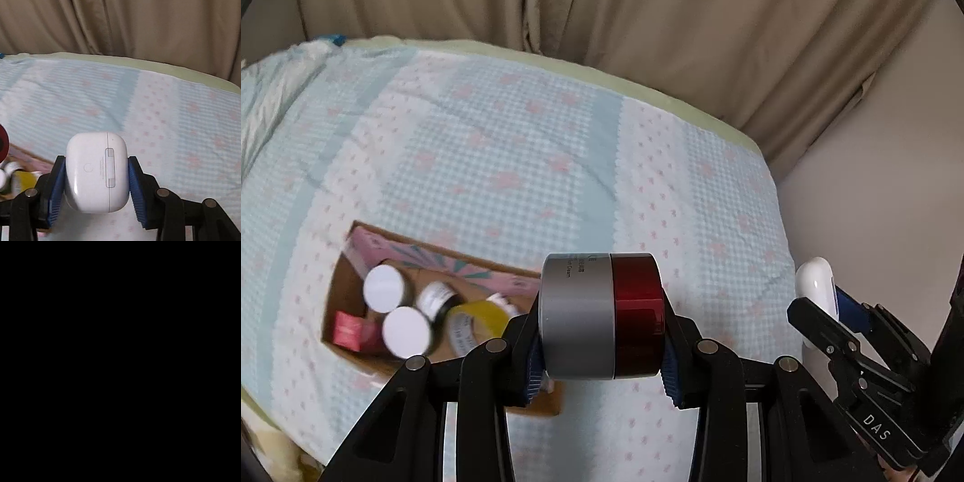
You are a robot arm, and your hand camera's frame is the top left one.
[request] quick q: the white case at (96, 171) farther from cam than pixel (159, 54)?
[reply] no
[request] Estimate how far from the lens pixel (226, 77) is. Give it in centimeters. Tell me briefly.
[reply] Pixel (226, 77) has a depth from the camera of 68.4 centimeters.
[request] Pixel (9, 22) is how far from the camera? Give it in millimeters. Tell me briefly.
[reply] Seen from the camera, pixel (9, 22) lies at a depth of 782 millimeters.
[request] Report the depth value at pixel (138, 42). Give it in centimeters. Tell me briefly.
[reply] The estimated depth of pixel (138, 42) from the camera is 73.4 centimeters.
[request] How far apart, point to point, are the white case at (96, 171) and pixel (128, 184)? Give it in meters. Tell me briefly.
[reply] The 3D distance between the white case at (96, 171) and pixel (128, 184) comes to 0.023 meters.
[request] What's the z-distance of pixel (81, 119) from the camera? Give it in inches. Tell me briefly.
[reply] The estimated depth of pixel (81, 119) from the camera is 21.0 inches.
